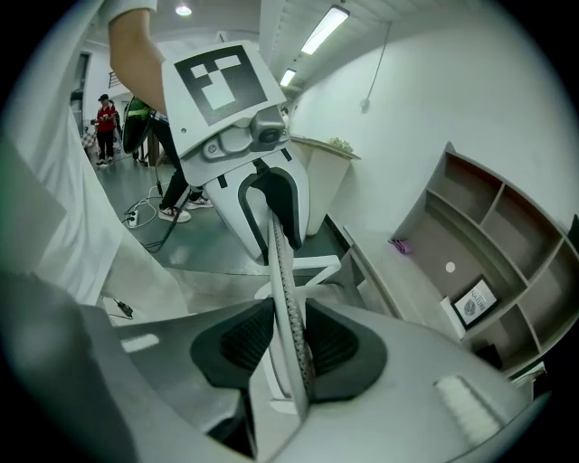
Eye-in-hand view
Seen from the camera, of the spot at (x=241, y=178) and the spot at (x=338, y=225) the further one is the spot at (x=338, y=225).
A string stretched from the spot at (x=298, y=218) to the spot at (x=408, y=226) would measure 79.1cm.
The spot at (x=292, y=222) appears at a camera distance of 14.4cm.
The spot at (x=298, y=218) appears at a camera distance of 14.2cm.
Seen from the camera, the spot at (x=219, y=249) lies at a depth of 84.4cm.
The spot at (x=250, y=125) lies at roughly 8.4cm from the camera.
